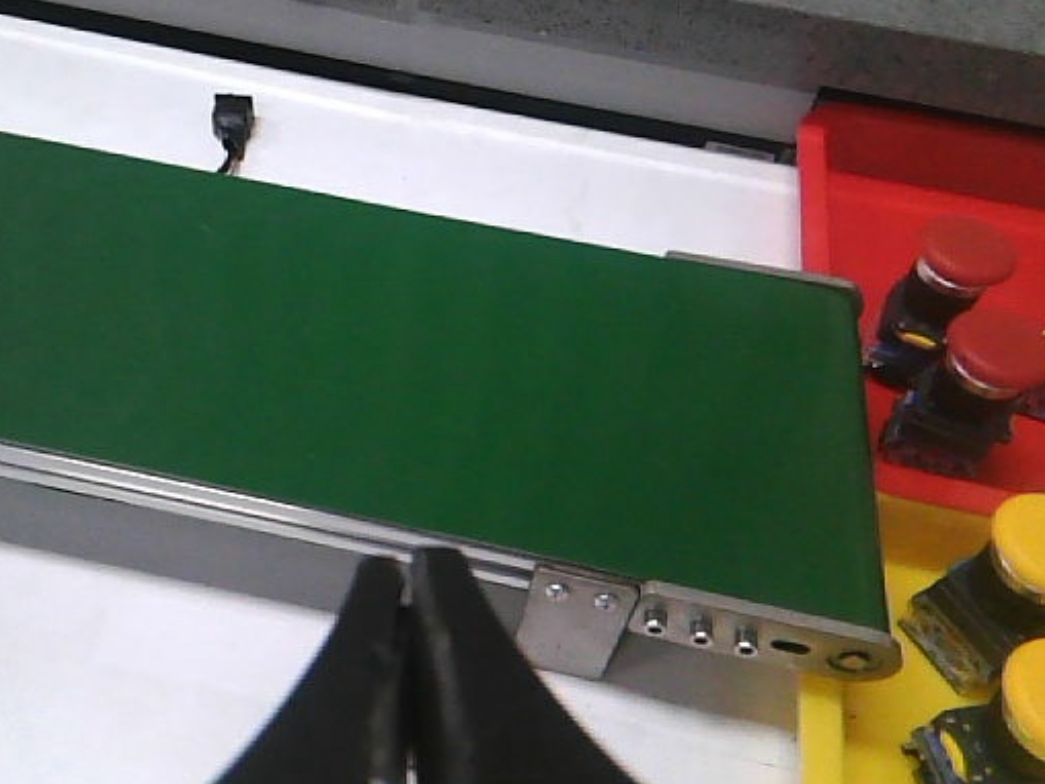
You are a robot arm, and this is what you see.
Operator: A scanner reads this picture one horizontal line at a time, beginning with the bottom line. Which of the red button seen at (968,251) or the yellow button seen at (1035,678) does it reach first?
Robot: the yellow button
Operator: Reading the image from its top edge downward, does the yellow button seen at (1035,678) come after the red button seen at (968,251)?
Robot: yes
